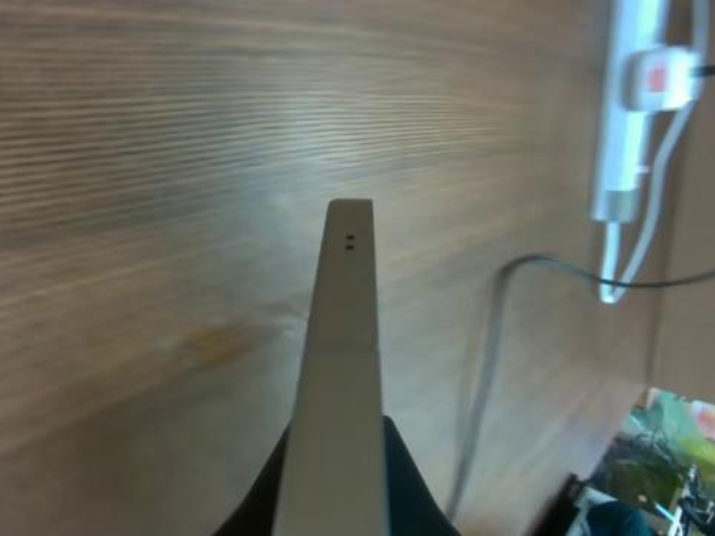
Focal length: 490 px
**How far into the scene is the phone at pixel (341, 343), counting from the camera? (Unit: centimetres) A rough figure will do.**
~8 centimetres

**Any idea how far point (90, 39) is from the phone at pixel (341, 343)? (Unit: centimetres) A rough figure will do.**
~11 centimetres

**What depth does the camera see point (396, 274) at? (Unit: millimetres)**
~243 millimetres

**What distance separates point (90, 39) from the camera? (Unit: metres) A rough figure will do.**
~0.12 metres

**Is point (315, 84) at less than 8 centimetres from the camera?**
No

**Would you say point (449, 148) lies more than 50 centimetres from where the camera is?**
No

